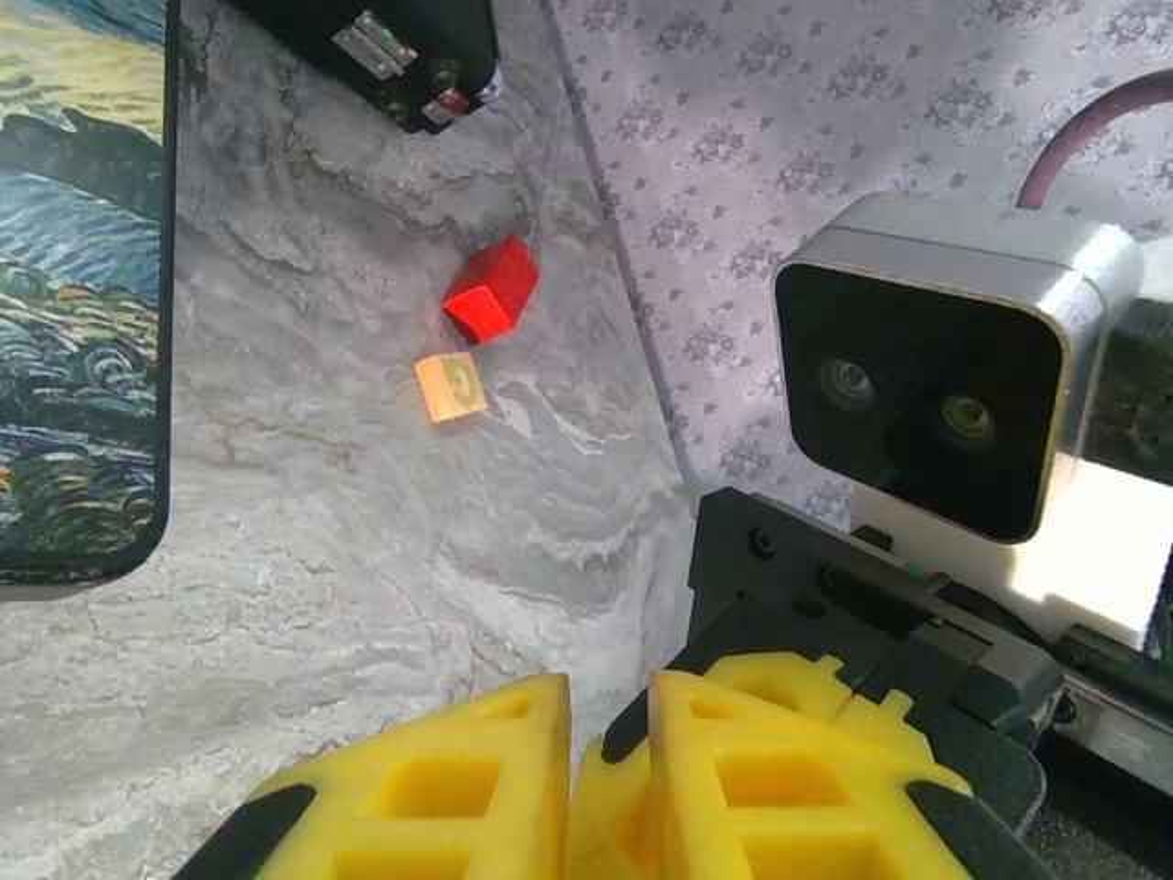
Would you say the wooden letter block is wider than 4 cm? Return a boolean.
false

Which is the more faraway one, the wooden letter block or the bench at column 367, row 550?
the wooden letter block

